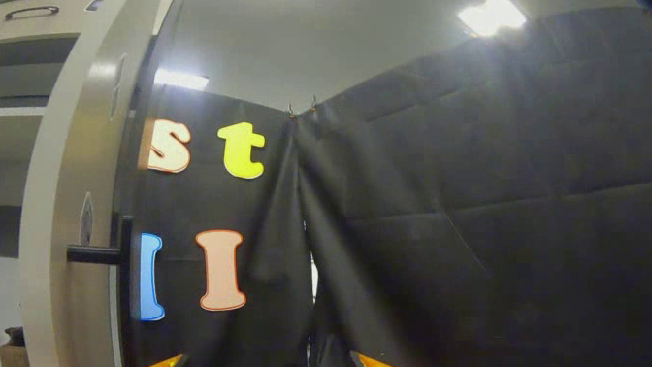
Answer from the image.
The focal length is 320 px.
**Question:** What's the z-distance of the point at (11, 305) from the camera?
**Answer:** 34.0 cm or so.

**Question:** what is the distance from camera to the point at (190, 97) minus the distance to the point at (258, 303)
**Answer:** Around 17.4 cm, I think.

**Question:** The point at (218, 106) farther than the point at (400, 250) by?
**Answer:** It's 38.8 cm farther away.

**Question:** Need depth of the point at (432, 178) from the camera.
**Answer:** 78.1 cm from the camera.

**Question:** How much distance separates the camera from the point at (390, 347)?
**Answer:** The camera is 71.1 cm from the point at (390, 347).

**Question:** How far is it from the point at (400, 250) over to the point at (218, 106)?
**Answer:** 92.1 cm or so.

